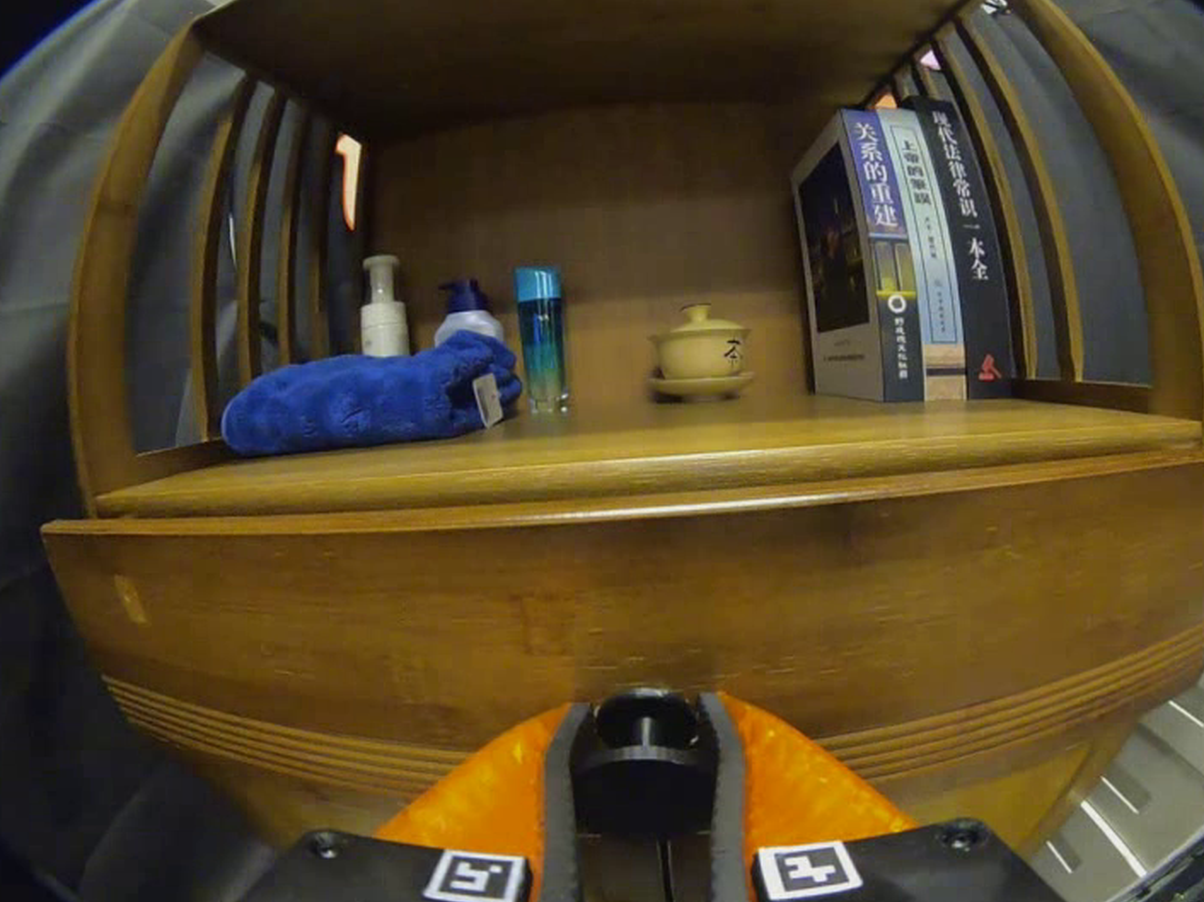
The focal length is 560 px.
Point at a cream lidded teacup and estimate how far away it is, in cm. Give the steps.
Location: (703, 348)
Edges: (654, 354), (744, 351)
Apparent size = sqrt((744 - 654)^2 + (354 - 351)^2) = 90 px
Actual size: about 8.2 cm
Depth = focal length * actual size / apparent size = 560 * 8.2 / 90 = 51.0 cm
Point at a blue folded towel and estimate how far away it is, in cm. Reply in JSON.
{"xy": [369, 396], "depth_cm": 31.1}
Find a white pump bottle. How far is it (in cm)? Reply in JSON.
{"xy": [382, 307], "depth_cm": 50.8}
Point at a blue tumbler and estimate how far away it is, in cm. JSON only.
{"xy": [541, 336], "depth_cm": 53.0}
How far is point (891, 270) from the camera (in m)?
0.351
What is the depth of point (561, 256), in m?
0.556
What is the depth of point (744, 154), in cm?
52.1
